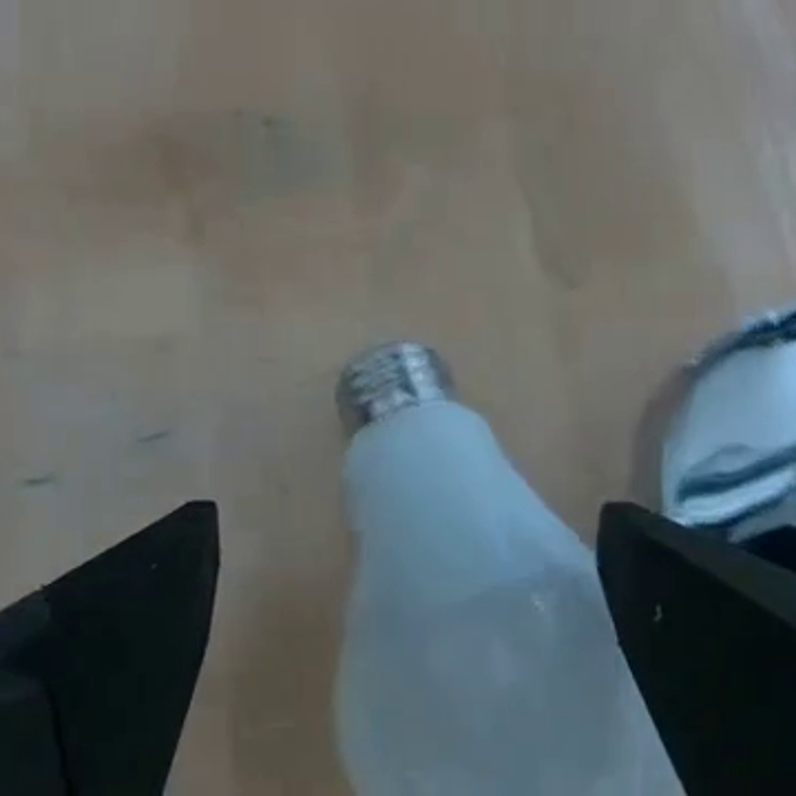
The gap from the gripper tips to the bulb seen at (474, 578) is around 2 cm.
